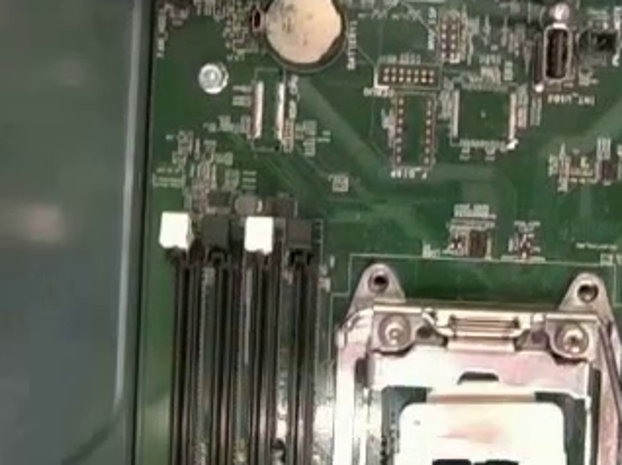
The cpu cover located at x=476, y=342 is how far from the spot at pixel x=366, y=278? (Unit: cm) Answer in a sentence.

distance from the spot at pixel x=366, y=278 to the cpu cover located at x=476, y=342 is roughly 3.3 centimeters

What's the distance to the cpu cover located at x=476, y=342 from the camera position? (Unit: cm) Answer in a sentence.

The z-distance from the camera to the cpu cover located at x=476, y=342 is 19.9 centimeters.

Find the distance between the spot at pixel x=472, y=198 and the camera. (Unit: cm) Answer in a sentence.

The distance between the camera and the spot at pixel x=472, y=198 comes out to 20.3 centimeters.

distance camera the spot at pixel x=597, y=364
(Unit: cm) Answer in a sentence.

The camera depth at the spot at pixel x=597, y=364 is 19.9 centimeters.

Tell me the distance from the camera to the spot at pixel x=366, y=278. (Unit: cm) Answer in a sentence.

The spot at pixel x=366, y=278 is at a depth of 20.6 centimeters.

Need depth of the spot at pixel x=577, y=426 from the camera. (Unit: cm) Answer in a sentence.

The camera sees the spot at pixel x=577, y=426 at a depth of 20.0 centimeters.

